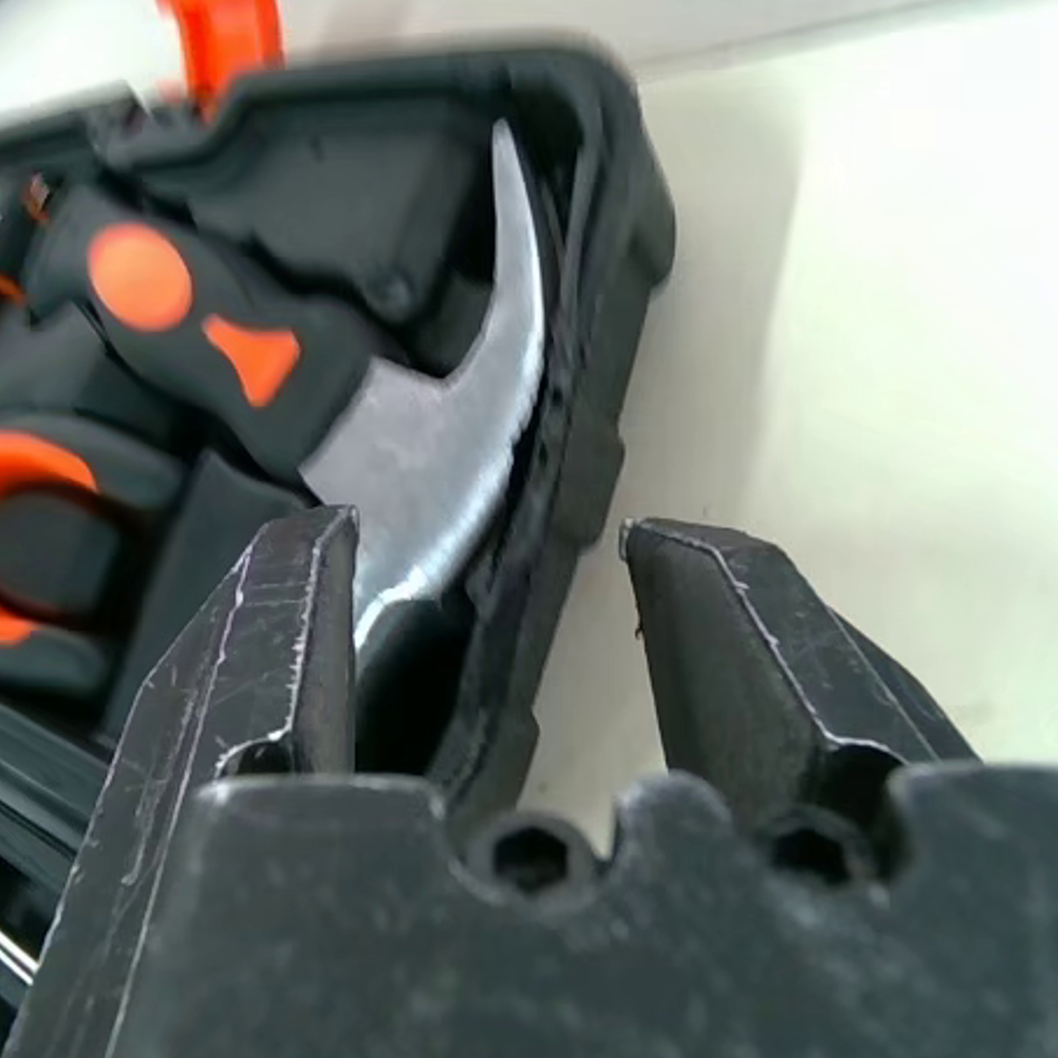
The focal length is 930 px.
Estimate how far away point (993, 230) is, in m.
0.14
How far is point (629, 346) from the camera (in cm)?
13.9
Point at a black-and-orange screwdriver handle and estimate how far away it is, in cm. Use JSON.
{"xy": [190, 314], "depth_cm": 17.6}
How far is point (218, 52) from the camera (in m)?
0.20
